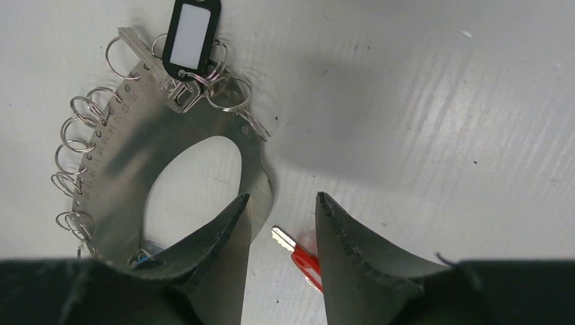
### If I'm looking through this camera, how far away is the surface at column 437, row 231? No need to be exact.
17 centimeters

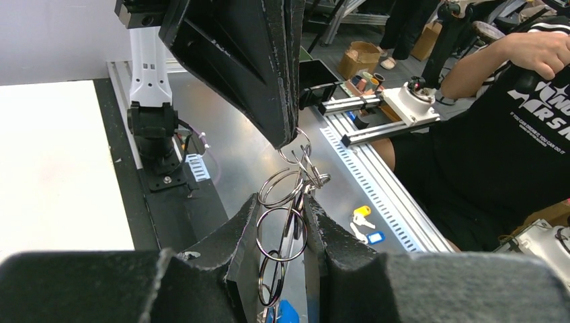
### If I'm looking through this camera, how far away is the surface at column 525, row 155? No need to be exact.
75 centimeters

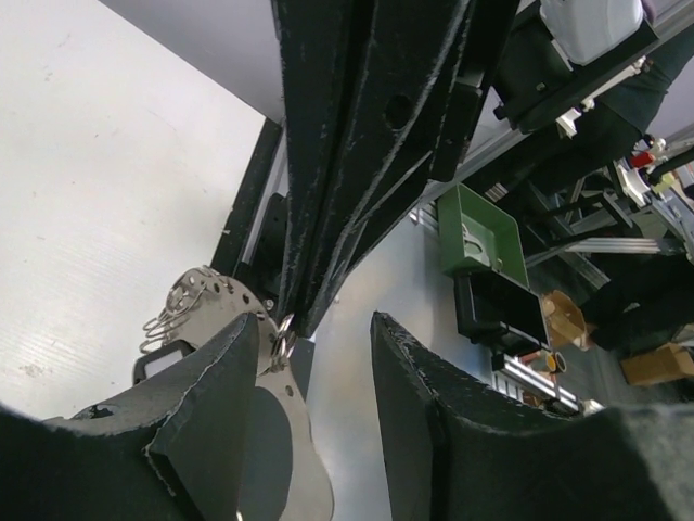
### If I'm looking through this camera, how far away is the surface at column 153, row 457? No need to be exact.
5 centimeters

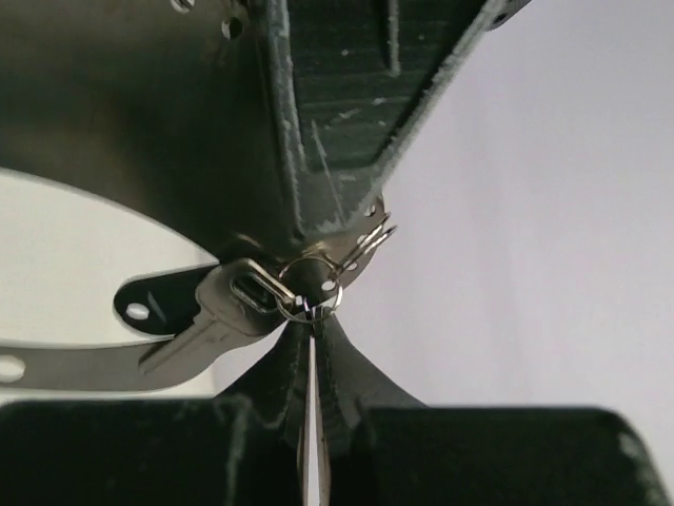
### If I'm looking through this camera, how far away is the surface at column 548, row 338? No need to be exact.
73 centimeters

